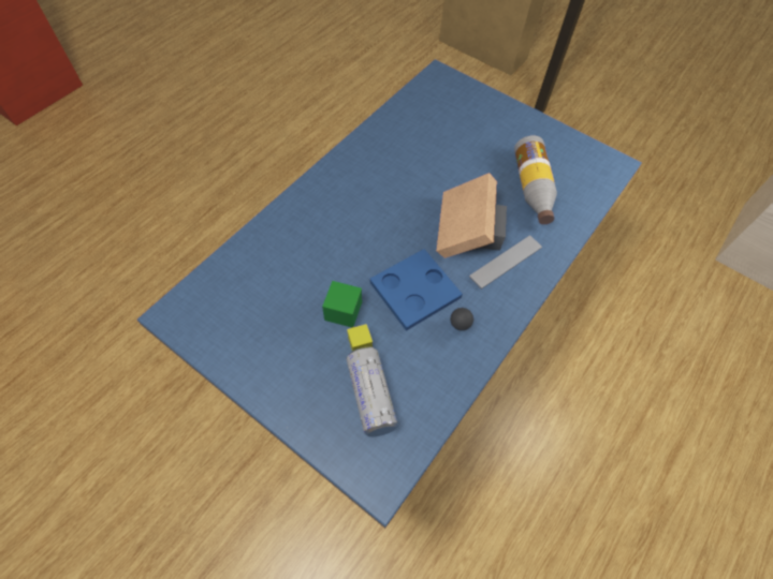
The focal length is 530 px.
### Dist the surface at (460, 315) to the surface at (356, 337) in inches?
about 7.0 inches

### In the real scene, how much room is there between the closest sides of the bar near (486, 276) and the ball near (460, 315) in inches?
about 2.6 inches

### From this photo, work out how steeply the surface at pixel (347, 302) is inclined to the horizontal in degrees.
about 0°

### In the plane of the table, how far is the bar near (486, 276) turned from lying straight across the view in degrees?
about 37°

